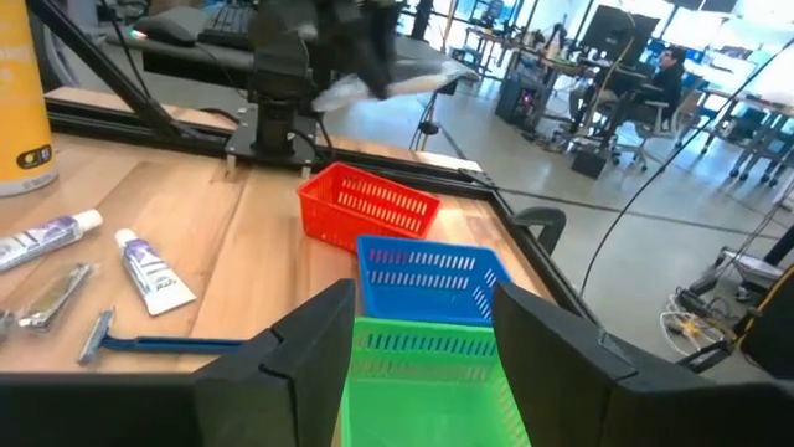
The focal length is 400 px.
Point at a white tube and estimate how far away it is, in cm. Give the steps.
Location: (166, 293)
Opposite edges: (135, 283), (162, 260)
Size in pixels = sqrt((162 - 135)^2 + (283 - 260)^2) = 35 px
True size: about 2.9 cm
Distance from the camera = focal length * true size / size in pixels = 400 * 2.9 / 35 = 33.1 cm
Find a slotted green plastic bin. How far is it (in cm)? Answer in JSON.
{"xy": [428, 396], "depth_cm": 32.0}
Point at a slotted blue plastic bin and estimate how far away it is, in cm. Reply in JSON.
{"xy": [428, 279], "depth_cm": 43.9}
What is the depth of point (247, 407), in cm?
4.6
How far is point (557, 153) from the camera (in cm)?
431.1
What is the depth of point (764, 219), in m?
3.758
